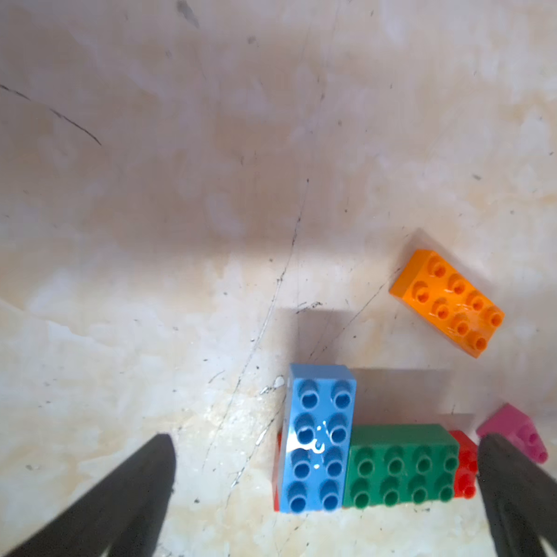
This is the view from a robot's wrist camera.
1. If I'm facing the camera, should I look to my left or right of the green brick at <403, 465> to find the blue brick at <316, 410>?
right
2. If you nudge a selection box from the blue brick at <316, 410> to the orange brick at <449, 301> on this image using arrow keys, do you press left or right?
right
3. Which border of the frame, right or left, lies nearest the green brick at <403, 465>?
right
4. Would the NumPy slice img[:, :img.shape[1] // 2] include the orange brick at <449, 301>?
no
